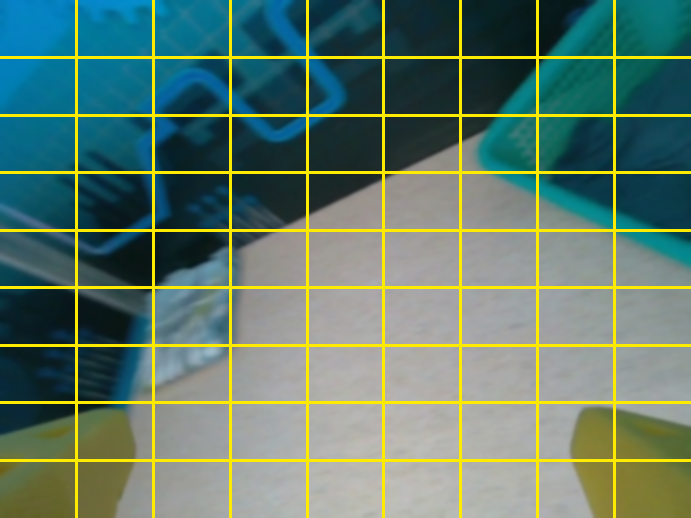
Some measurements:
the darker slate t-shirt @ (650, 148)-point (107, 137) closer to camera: the darker slate t-shirt @ (650, 148)
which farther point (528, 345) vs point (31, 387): point (31, 387)
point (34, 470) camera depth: 66 mm
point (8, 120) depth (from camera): 595 mm
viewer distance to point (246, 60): 524 mm
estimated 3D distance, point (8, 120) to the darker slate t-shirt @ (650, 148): 766 mm
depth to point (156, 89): 556 mm
